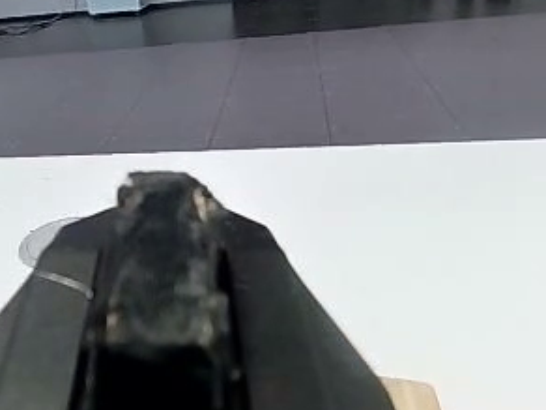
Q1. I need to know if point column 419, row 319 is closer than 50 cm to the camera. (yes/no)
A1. Yes.

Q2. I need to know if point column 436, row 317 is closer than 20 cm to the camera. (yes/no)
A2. No.

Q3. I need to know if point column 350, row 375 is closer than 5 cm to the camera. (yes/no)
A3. No.

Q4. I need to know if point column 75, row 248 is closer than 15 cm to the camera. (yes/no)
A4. Yes.

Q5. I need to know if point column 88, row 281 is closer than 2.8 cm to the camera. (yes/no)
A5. No.

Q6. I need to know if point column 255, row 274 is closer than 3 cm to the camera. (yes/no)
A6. No.

